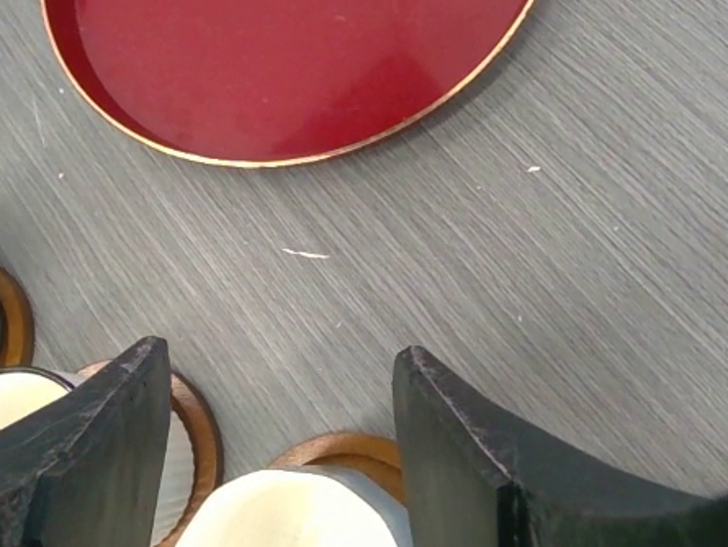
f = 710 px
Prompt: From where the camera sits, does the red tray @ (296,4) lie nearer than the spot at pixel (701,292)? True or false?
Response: False

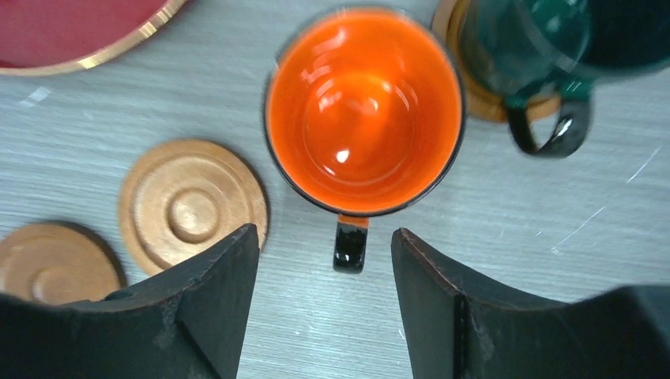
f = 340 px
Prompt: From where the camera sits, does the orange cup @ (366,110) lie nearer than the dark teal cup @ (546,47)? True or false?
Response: False

